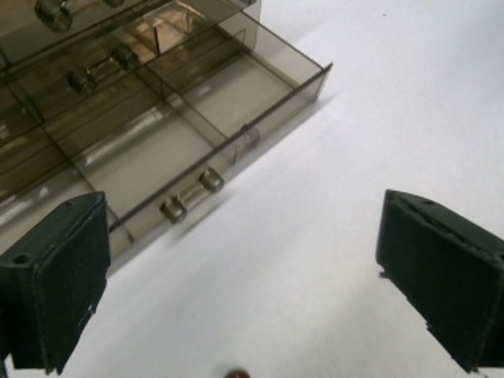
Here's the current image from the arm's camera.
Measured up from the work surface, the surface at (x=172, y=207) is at 2.0 centimeters.
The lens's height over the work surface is 16.8 centimeters.
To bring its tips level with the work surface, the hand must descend 6.6 centimeters.
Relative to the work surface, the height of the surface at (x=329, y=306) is 0.0 centimeters.
